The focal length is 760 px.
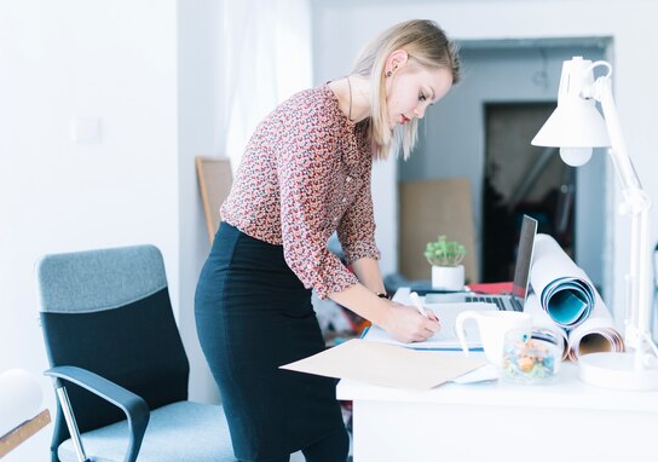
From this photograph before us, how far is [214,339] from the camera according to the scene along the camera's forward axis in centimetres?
165

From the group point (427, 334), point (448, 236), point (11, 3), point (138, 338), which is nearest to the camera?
point (427, 334)

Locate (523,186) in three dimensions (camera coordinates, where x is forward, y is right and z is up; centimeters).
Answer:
(869, 223, 51)

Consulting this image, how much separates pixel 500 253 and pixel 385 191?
8.59 ft

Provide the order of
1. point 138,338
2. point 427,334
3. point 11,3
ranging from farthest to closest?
1. point 11,3
2. point 138,338
3. point 427,334

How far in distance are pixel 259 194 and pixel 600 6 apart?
4869 millimetres

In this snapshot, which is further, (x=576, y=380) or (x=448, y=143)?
(x=448, y=143)

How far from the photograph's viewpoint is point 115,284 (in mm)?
2107

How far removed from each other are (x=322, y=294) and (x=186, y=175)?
142 centimetres

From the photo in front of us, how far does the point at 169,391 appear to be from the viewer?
2.18 meters

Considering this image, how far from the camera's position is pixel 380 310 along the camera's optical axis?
1569 millimetres

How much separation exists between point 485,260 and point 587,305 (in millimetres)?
6696

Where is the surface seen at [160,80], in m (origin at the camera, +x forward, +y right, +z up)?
(2.67, -0.60, 0.54)

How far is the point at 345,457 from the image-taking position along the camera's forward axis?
6.00 ft

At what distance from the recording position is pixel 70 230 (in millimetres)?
2699

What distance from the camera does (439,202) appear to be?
664cm

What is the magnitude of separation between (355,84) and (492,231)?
22.5 ft

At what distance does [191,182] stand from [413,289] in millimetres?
941

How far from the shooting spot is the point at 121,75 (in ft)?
8.80

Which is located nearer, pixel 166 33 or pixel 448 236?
pixel 166 33

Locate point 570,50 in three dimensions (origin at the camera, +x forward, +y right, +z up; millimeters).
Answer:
(6915, 2208, 1655)

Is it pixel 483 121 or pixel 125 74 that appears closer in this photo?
pixel 125 74

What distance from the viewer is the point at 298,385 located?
1702 mm
